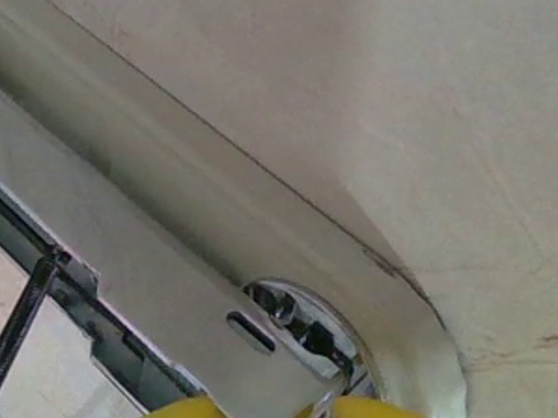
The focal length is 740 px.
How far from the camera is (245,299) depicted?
0.329 ft

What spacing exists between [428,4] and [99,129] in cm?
5.8

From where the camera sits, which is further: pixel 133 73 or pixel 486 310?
pixel 133 73

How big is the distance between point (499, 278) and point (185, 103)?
5.4 cm

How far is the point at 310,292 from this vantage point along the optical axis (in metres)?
0.096

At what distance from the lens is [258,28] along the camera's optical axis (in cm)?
9.6

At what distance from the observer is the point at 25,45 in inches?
4.73

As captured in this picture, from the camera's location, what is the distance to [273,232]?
0.325 feet

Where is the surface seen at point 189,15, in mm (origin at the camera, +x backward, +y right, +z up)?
(-104, -13, 28)

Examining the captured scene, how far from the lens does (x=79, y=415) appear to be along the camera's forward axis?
203mm

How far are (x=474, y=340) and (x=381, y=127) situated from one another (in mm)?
29

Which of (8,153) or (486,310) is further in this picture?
(8,153)

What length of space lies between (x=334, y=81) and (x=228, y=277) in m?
0.032

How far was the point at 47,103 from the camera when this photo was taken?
0.393ft

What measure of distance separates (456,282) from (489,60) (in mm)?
29

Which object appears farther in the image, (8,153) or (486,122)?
(8,153)

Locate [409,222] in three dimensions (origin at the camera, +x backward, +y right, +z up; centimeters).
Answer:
(-9.2, 1.6, -0.2)

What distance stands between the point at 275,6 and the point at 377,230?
0.032m

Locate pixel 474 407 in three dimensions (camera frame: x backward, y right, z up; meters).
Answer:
(-0.099, 0.026, -0.026)

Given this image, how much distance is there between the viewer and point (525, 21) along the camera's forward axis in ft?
0.233

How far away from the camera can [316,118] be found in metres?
0.096
